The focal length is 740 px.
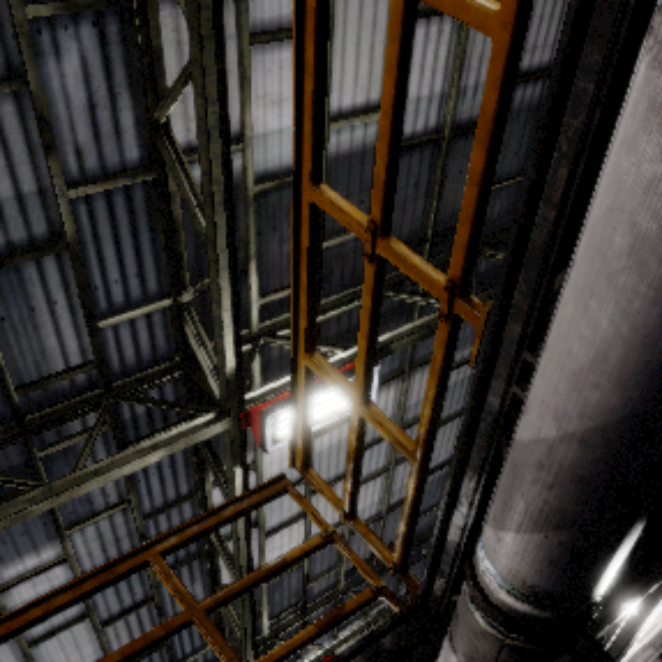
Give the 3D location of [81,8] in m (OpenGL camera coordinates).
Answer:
(-1.84, 2.35, -6.48)

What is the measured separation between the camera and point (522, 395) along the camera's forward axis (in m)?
2.78

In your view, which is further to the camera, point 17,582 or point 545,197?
point 17,582

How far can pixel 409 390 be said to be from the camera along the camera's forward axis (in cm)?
1252

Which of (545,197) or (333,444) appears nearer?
(545,197)

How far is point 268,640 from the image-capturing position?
14.0 metres

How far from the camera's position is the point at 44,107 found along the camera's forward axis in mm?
6661

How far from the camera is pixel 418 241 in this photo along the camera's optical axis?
10.5m

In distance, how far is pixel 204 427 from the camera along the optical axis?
8.15m

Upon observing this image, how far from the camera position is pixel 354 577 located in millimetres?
15210

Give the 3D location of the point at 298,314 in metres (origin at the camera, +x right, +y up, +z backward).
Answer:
(-0.16, 0.05, -4.16)

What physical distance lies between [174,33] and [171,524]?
6.33 meters

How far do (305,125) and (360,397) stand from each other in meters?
1.32

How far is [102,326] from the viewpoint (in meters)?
8.03

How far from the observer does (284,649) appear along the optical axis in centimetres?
392

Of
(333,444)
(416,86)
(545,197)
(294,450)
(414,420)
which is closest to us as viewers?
(545,197)

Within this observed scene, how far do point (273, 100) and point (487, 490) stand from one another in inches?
226

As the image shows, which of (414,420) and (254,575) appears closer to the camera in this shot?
(254,575)

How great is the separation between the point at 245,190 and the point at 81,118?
1.82 meters

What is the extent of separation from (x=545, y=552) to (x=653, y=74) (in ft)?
4.40

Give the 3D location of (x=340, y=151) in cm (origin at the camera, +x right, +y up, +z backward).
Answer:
(16, 190, -887)

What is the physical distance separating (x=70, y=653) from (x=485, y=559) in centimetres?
1014

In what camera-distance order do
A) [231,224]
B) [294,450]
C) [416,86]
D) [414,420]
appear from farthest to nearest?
[414,420] → [416,86] → [231,224] → [294,450]
